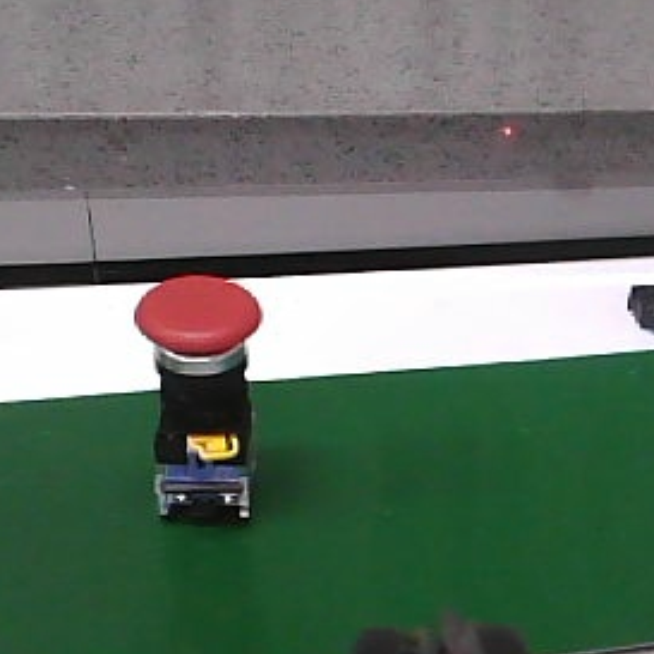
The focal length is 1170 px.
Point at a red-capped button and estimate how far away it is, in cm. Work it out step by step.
Location: (197, 315)
Edges: (135, 316), (259, 316)
Apparent span = 259 - 135 = 124 px
True span ≈ 3.6 cm
Distance from the camera = focal length * true span / apparent span = 1170 * 3.6 / 124 = 34.0 cm
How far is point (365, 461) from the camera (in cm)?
42.3
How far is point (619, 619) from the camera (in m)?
0.38
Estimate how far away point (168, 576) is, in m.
0.37
